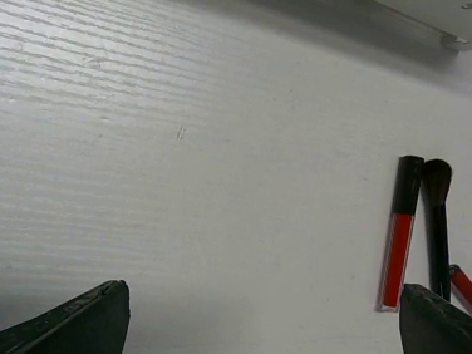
Query: To push the red lip gloss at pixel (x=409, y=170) toward the gripper, which side of it should your hand go on, left or right, as seen from the camera?
Result: Right
Query: If I draw an arrow from the red lip gloss to the gripper, does it point left or right?
Result: Left
